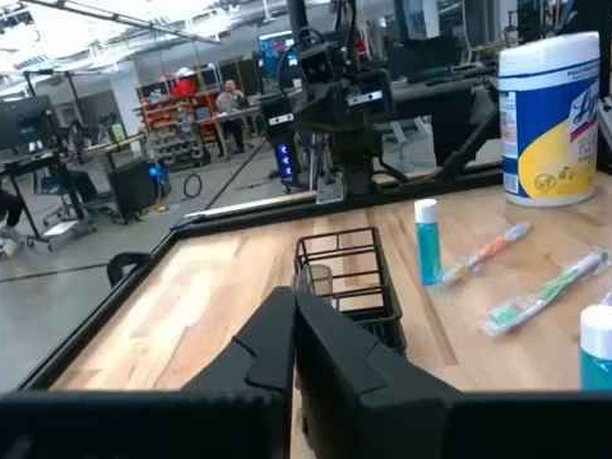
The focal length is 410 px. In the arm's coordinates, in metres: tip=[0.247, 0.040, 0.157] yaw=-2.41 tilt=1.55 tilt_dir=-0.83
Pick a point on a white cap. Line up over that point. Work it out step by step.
White cap: pixel (601, 344)
Spot straight below the gripper: below the image
Error right in the image ~ 0.143 m
Error up in the image ~ 0.077 m
Image right, in the arm's axes = (cos(yaw), sin(yaw)) = (cos(-2.41), sin(-2.41)) = (-0.744, -0.668)
Image up, in the arm's axes = (-sin(yaw), cos(yaw)) = (0.668, -0.744)
Move = error right * image right + error up * image up = 0.143 * (-0.744, -0.668) + 0.077 * (0.668, -0.744) = (-0.055, -0.153) m
Target = tip + move = (0.247, 0.040) + (-0.055, -0.153) = (0.192, -0.113) m
Length of the move = sqrt((-0.055)**2 + (-0.153)**2) = 0.163 m
Lined up already (within 0.02 m)? 0.163 >= 0.02, so no
